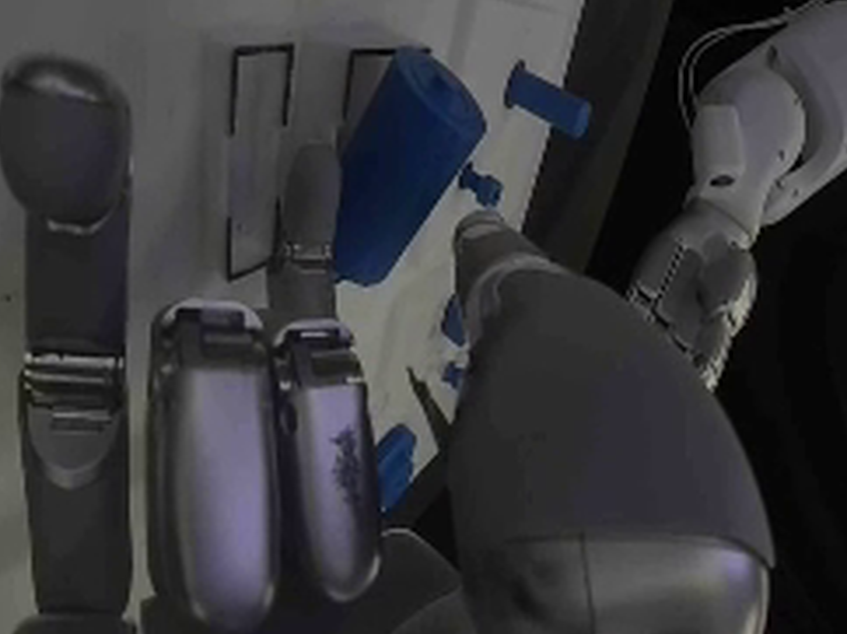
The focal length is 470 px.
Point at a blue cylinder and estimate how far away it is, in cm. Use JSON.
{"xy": [418, 127], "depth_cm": 13.5}
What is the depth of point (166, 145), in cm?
11.6
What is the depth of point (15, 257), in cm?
9.4
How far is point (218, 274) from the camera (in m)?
0.145
